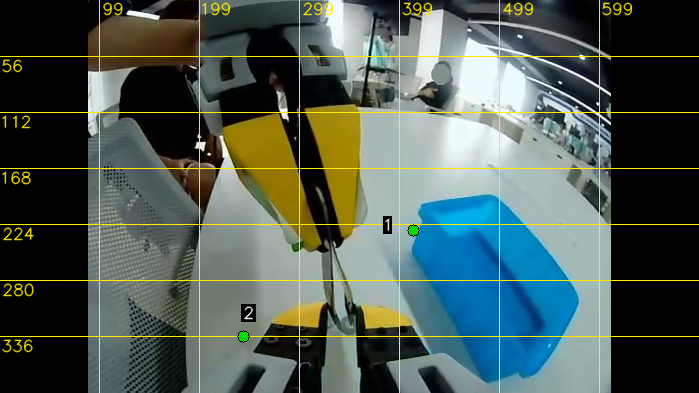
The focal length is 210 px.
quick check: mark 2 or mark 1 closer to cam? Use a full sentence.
Between mark 2 and mark 1, the one more in the foreground is mark 2.

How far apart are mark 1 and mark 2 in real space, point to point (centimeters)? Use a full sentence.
The actual distance between mark 1 and mark 2 is close to 20 cm.

